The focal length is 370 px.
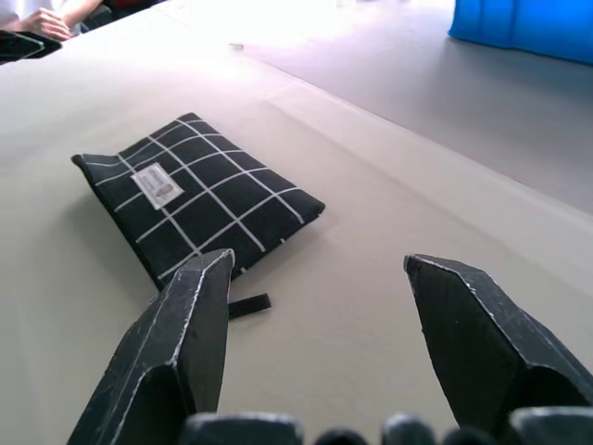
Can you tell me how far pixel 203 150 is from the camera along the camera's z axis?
0.307m

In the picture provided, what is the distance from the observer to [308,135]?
1.110 feet

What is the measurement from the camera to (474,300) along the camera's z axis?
70 mm

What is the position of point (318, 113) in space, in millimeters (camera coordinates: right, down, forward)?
(25, -109, 362)

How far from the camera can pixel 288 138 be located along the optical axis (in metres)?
0.339

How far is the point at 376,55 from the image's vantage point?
424 millimetres

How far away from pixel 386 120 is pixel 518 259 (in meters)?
0.173

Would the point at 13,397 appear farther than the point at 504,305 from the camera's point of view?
Yes

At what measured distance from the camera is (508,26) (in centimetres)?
39.3

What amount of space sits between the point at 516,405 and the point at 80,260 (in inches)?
11.52

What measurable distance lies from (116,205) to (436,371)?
0.861 feet

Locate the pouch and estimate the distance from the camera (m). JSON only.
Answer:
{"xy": [199, 199], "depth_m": 0.265}

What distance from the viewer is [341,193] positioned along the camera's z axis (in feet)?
0.913

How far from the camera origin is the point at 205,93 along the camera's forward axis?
0.431 meters

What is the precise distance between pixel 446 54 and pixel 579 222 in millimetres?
256

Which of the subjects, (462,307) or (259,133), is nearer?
(462,307)

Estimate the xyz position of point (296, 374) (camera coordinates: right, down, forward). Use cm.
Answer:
(0.1, 7.8, 18.9)

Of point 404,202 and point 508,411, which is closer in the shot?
point 508,411
